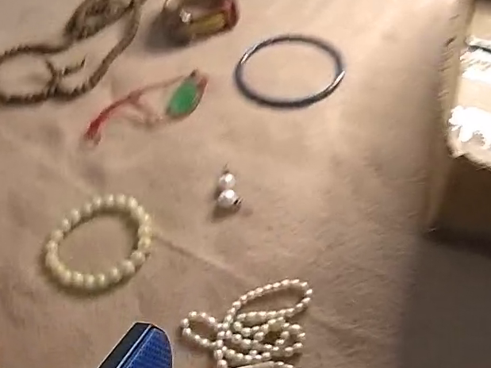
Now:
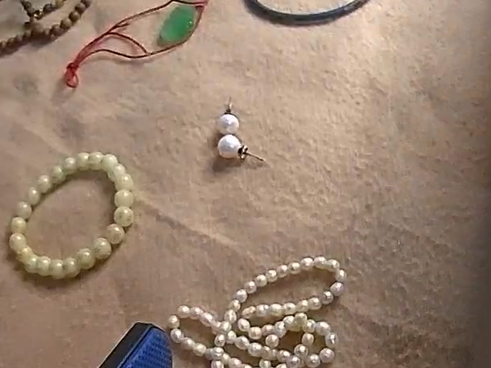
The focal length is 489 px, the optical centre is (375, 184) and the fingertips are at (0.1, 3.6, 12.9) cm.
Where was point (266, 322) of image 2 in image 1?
[254, 324]
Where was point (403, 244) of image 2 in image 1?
[353, 273]
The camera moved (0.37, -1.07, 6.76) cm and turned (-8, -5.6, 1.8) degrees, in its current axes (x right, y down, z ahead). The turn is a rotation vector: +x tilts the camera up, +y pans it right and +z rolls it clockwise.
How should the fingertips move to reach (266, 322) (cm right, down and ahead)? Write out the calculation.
Match in image 1: (254, 324)
Lens distortion: small
Without the rotation = (254, 324) rotated by (8, 5.6, -1.8) degrees = (310, 253)
Parallax in y = 253 - 322 = -69 px
Pixels from centre = 253 - 184 = 69 px
Depth = (focal length * move down - pixels from centre * move ahead) / parallax = (489 * (-1.07) - 69 * 6.76) / (-69) = (-523.23 - 466.44) / (-69) = -989.67 / (-69) = 14.3 cm
Right of the camera ~ -3.3 cm
Down from the camera ~ 4.2 cm
From the fingertips = (right, down, depth) - fingertips = (-3.3, 4.2, 14.3) - (0.1, 3.6, 12.9) = (-3.4, 0.6, 1.4) cm
If I closed now, would that point be between the fingertips? maybe
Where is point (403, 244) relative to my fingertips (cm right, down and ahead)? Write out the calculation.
Match in image 1: (353, 273)
Lens distortion: small
Without the rotation = (353, 273) rotated by (8, 5.6, -1.8) degrees = (403, 204)
Parallax in y = 204 - 244 = -40 px
Pixels from centre = 204 - 184 = 20 px
Depth = (focal length * move down - pixels from centre * move ahead) / parallax = (489 * (-1.07) - 20 * 6.76) / (-40) = (-523.23 - 135.2) / (-40) = -658.43 / (-40) = 16.5 cm
Right of the camera = (x - centre x) * depth / focal length = (403 - 375) * 16.5 / 489 = 0.9 cm
Down from the camera = (y - centre y) * depth / focal length = (244 - 184) * 16.5 / 489 = 2.0 cm
From the fingertips = (right, down, depth) - fingertips = (0.9, 2.0, 16.5) - (0.1, 3.6, 12.9) = (0.8, -1.6, 3.6) cm
If I closed now, would that point be between the fingertips? no
